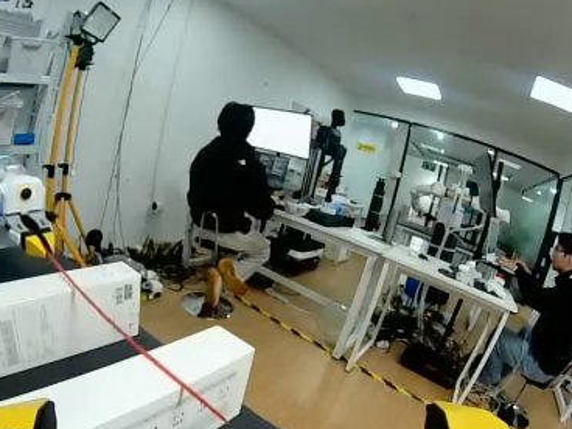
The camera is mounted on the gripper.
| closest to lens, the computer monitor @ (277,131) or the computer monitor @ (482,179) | the computer monitor @ (482,179) |
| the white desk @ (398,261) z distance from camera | 154.1 centimeters |
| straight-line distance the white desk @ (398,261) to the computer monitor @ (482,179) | 84.9 centimeters |
